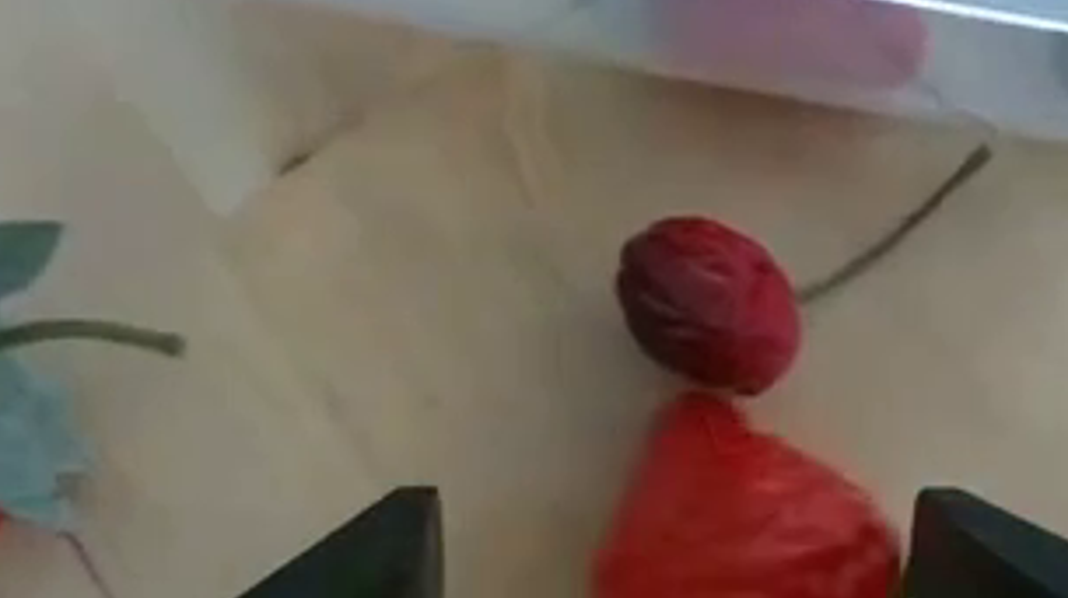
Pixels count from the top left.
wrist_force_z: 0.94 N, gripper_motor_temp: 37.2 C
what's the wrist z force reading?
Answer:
0.94 N
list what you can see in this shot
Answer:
A wrinkled dark red round item, a bright red crinkled item, thin stems, a green leaf shape, something pale blue, a whitish item with pink on it, and two black gripper fingers.
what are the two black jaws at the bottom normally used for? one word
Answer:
Gripping
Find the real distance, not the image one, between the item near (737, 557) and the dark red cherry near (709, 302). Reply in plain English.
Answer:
Best guess: 3 cm.
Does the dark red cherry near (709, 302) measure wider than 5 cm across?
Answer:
No.
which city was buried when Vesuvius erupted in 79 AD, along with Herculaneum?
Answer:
Pompeii
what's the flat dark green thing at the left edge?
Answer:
a leaf shape
